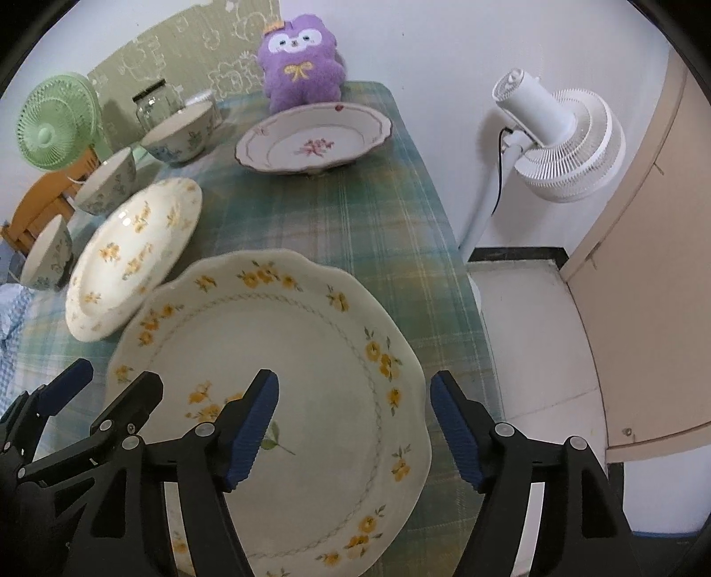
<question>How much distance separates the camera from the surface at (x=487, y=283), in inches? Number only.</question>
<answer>39.7</answer>
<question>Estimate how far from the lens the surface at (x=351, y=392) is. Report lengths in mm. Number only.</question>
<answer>146</answer>
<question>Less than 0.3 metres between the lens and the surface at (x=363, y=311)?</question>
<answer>yep</answer>
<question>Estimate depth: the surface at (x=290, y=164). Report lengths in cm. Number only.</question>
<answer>26.9</answer>
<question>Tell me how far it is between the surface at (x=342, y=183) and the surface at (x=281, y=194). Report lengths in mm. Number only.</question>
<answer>62</answer>
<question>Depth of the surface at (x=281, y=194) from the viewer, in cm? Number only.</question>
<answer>25.0</answer>
